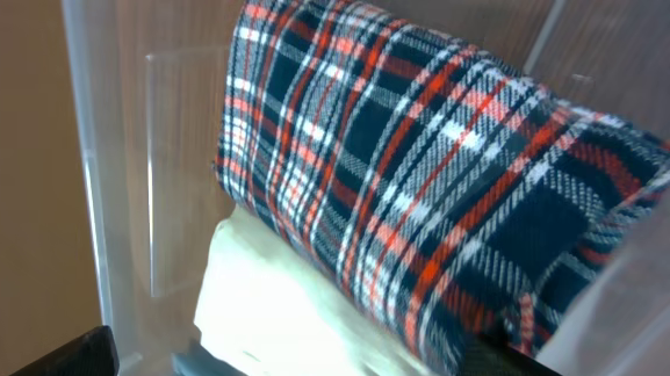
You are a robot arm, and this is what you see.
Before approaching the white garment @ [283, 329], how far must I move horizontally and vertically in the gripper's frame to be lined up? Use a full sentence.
In gripper coordinates, pointing the fingers straight at the white garment @ [283, 329] calls for a shift of 8 millimeters to the left and 110 millimeters down.

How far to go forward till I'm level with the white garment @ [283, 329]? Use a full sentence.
Depth-wise, along the approach, the white garment lies in front of the fingers by 126 millimeters.

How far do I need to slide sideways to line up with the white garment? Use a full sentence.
The left/right displacement of the white garment relative to the tool tip is 8 millimeters to the left.

